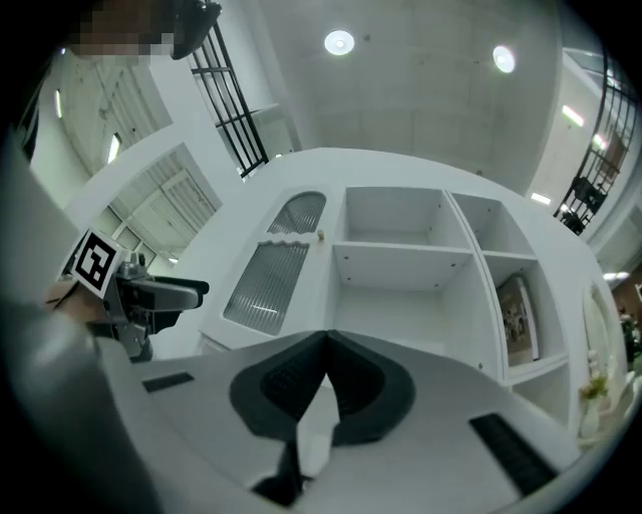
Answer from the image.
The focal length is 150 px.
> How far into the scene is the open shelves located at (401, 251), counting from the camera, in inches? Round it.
Roughly 15 in.
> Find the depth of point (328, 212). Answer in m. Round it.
Roughly 0.48 m.
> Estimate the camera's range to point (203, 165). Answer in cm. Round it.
Roughly 113 cm.
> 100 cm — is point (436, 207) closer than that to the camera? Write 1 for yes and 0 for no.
1
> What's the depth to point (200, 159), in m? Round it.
Roughly 1.09 m.
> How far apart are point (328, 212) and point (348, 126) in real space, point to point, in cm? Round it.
Roughly 491 cm.
